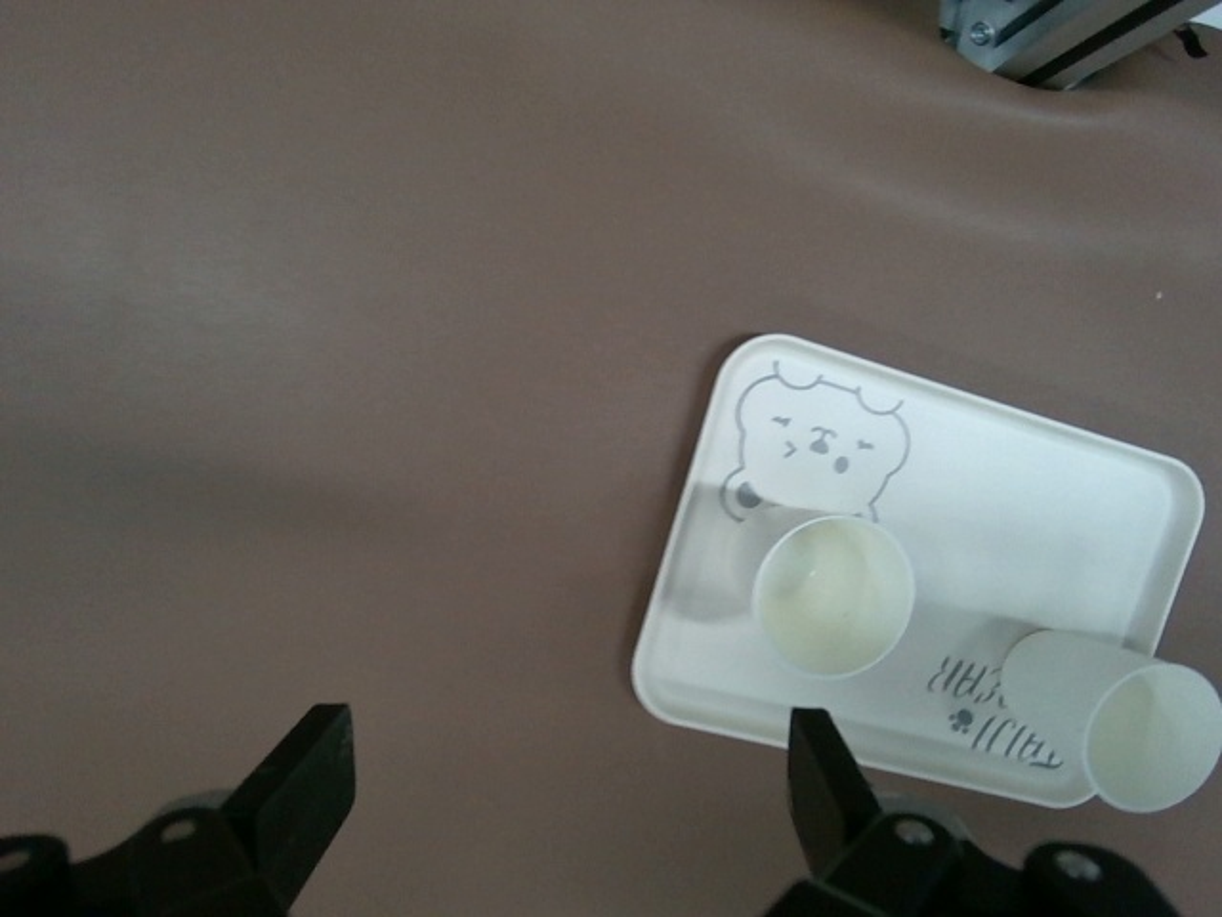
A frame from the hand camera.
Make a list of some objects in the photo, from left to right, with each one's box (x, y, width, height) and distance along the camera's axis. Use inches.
1. white tray: [632, 334, 571, 474]; 16.9 in
2. white cup: [752, 516, 163, 162]; 15.3 in
3. white cup: [1002, 630, 220, 182]; 15.5 in

